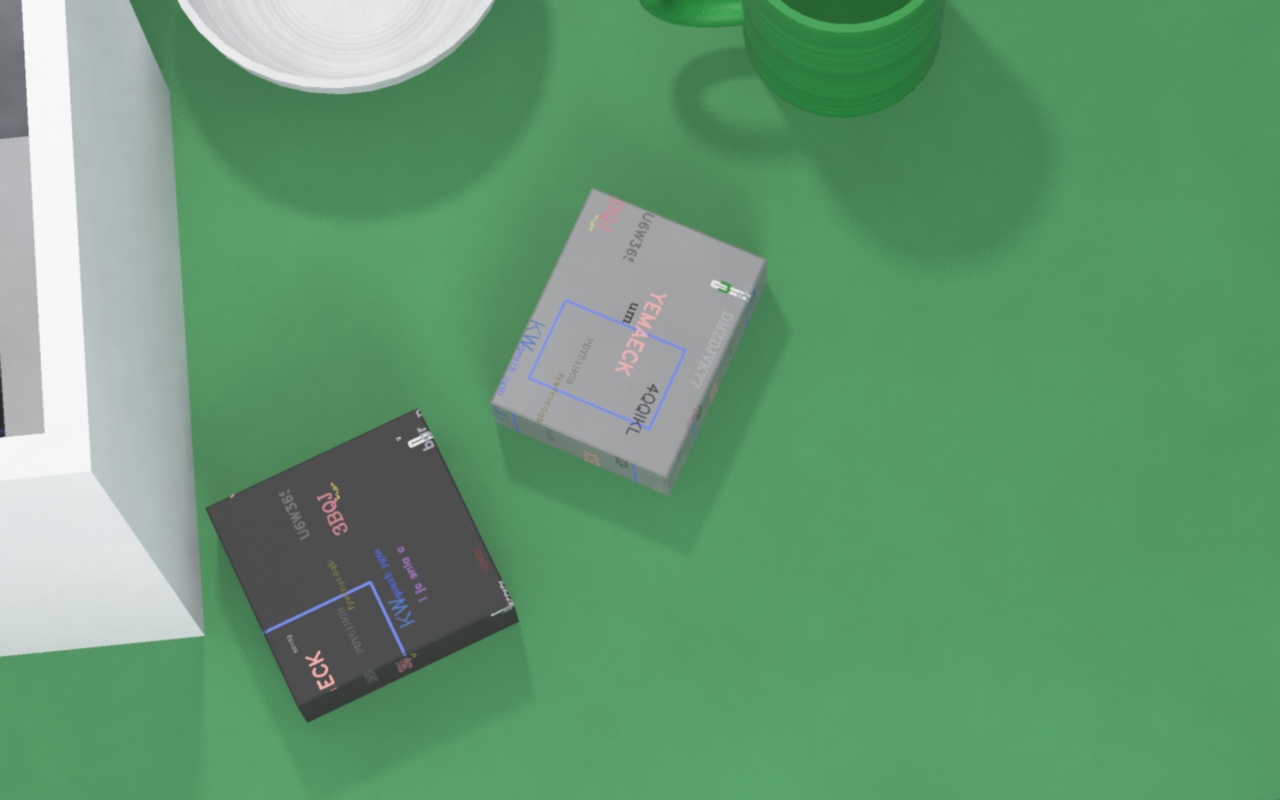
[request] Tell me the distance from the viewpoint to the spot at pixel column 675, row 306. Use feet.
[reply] 4.2
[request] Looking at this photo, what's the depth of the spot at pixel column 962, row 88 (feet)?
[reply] 4.3
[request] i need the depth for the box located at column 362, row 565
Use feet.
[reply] 4.1
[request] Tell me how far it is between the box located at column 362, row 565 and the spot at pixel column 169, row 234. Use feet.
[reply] 0.5
